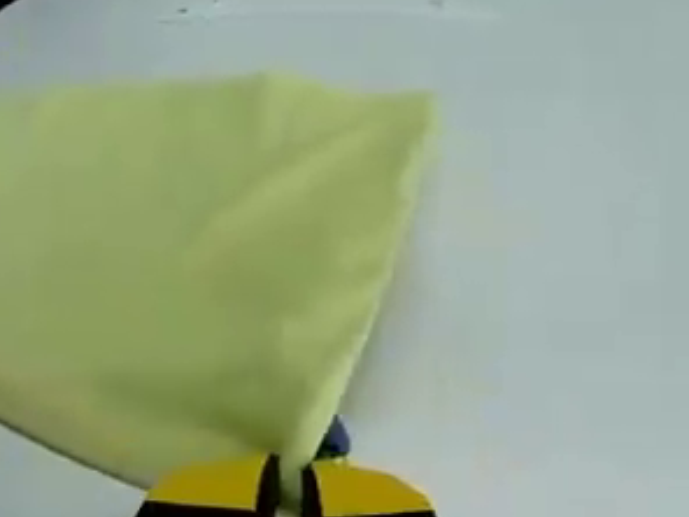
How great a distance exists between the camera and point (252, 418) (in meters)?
0.13

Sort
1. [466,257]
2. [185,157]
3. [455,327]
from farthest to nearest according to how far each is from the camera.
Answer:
[185,157], [466,257], [455,327]

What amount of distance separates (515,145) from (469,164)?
0.099 ft

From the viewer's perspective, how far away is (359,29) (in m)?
0.33

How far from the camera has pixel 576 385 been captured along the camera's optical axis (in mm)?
141

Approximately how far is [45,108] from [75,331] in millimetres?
212

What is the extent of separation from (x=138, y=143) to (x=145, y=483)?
0.18 meters

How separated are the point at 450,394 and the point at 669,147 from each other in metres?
0.19

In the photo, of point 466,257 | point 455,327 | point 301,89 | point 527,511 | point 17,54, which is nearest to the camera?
point 527,511

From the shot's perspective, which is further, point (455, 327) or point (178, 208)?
point (178, 208)

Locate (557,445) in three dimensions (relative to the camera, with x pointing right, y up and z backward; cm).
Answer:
(6.4, -5.5, -12.9)

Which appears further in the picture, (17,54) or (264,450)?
(17,54)

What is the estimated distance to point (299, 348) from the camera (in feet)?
0.46

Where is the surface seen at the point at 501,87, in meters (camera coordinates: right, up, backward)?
(0.094, 0.098, -0.265)

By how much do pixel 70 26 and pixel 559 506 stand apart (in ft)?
1.89

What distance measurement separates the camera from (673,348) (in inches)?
5.72

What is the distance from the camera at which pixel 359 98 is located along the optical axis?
254mm

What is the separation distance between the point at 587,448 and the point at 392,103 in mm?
188

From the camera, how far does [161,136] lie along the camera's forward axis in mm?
238

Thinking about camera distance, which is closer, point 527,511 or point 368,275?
point 527,511

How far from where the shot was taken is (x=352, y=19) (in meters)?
0.35

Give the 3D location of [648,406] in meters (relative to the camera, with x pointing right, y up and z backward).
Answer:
(0.100, -0.048, -0.133)

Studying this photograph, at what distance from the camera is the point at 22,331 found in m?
0.15
